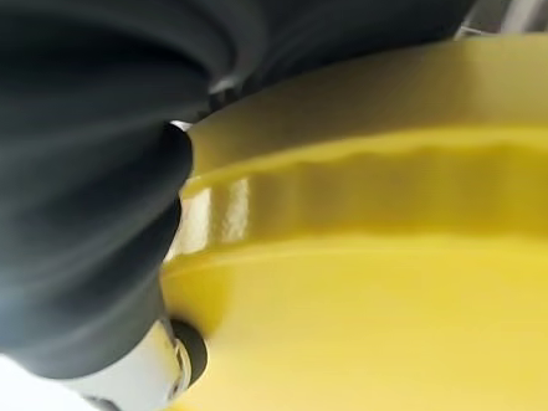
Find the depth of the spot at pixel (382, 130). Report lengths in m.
It's about 0.072 meters away.
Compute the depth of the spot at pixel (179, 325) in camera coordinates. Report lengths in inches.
The camera is 4.9 inches from the spot at pixel (179, 325).
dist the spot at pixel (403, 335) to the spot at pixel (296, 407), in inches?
Approximately 2.8 inches.
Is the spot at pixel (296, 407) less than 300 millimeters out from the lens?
Yes.
